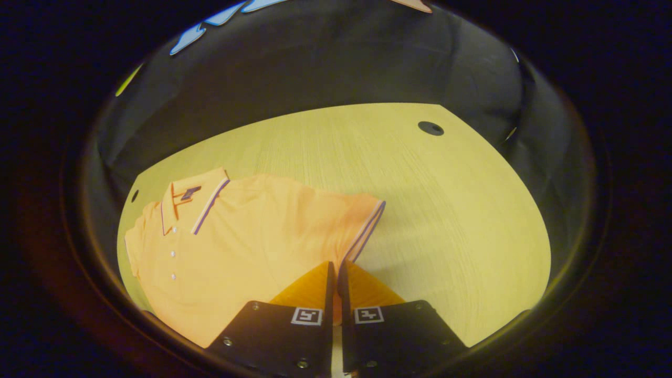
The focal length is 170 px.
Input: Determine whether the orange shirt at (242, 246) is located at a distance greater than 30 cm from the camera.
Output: No.
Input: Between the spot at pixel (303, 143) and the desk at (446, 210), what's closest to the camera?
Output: The desk at (446, 210).
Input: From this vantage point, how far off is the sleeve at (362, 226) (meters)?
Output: 0.160 m.
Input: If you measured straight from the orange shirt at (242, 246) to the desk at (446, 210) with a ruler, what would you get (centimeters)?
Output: 23.6 cm.
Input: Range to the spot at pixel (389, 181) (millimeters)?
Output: 199 mm.
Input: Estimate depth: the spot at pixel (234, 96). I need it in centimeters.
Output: 26.7 cm.
